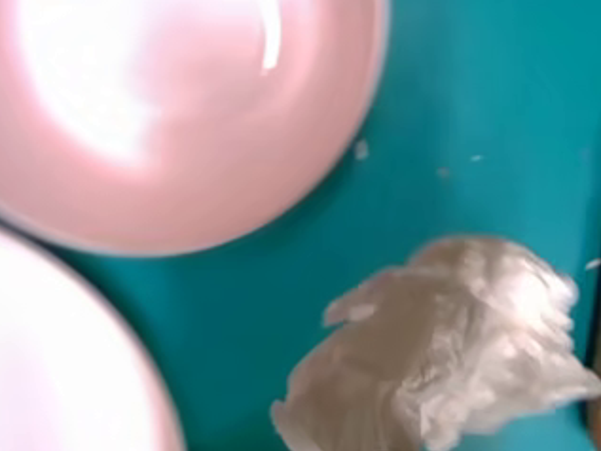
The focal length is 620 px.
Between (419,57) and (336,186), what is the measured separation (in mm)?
49

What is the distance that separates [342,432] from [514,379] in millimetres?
34

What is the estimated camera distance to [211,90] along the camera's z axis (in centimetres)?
19.9

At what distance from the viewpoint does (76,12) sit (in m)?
0.196

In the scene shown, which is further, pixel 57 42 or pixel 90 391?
pixel 90 391

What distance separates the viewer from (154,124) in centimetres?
20.1

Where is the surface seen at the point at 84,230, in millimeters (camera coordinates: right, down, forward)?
(-54, 2, 167)

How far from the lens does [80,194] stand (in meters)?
0.178

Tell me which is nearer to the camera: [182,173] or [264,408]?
[182,173]

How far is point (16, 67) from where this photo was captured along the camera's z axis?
0.633ft

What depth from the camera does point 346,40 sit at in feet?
0.570

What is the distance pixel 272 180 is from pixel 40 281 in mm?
83

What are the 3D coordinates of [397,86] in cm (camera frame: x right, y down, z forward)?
(3.2, -4.5, 19.9)

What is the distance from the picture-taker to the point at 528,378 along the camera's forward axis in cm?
11.2

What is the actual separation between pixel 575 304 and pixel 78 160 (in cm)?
16.8

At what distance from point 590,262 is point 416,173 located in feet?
0.231

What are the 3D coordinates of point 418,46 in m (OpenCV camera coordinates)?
(0.038, -0.057, 0.196)

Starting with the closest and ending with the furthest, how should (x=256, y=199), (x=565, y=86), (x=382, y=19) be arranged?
(x=382, y=19)
(x=256, y=199)
(x=565, y=86)

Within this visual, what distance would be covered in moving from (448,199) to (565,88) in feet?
0.176

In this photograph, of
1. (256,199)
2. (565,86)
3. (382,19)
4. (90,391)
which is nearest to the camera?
(382,19)

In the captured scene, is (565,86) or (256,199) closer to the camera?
(256,199)

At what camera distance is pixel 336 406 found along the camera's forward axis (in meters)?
0.115

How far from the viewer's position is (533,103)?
197 millimetres
